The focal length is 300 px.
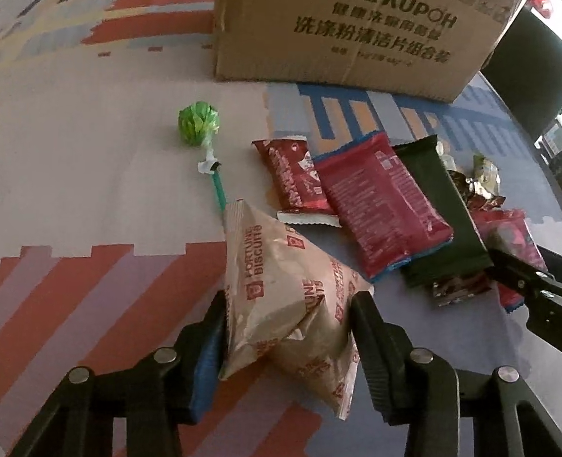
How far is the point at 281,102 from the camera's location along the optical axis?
8.14 inches

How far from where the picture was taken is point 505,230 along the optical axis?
163mm

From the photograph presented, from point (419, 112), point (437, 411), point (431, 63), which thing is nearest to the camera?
point (437, 411)

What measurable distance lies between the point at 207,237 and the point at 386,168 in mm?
102

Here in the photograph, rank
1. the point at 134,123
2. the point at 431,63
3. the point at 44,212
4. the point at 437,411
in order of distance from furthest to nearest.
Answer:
1. the point at 431,63
2. the point at 134,123
3. the point at 44,212
4. the point at 437,411

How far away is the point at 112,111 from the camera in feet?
0.589

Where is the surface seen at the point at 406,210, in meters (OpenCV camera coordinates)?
(0.065, -0.009, 0.148)

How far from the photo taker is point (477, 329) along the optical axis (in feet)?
0.495

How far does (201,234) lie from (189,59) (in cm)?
16.2

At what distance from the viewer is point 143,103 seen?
0.611 ft

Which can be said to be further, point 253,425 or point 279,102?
point 279,102

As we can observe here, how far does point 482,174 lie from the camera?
0.644 feet

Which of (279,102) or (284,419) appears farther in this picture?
(279,102)

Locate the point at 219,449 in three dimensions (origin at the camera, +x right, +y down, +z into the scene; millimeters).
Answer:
(-28, 97, 106)

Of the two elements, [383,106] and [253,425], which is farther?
[383,106]

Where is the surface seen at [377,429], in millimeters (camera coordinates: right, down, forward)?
(46, 98, 119)

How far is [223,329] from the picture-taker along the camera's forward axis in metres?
0.095

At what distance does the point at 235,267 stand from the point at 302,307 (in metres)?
0.027

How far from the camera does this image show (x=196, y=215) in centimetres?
15.6

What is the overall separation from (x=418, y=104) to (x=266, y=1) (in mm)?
166

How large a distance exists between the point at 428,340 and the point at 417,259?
45mm

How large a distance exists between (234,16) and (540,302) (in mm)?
231

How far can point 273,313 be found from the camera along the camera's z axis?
94mm
